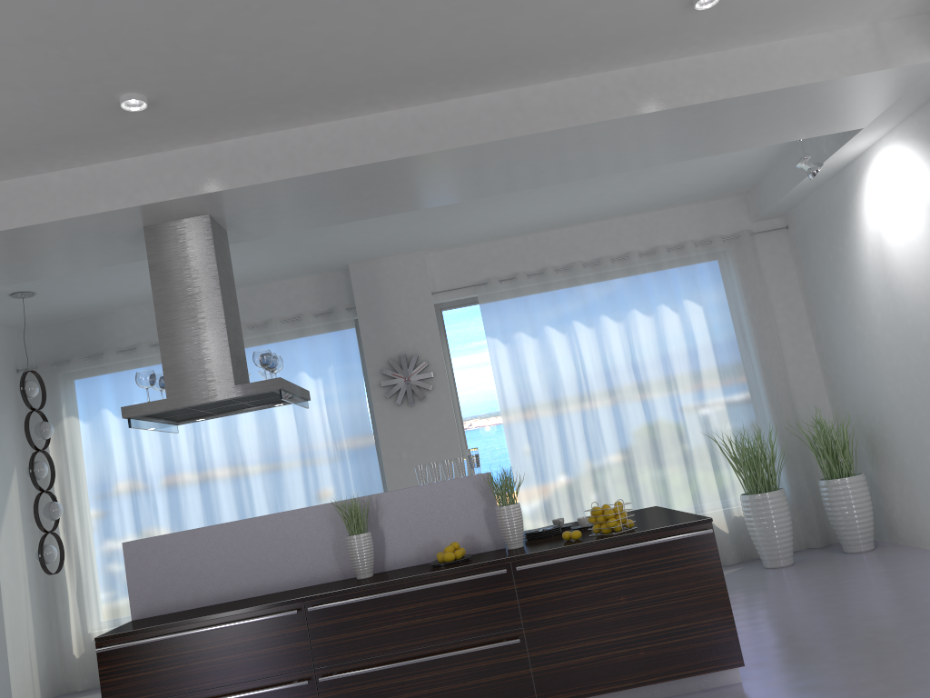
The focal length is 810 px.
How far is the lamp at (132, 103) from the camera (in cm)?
411.7
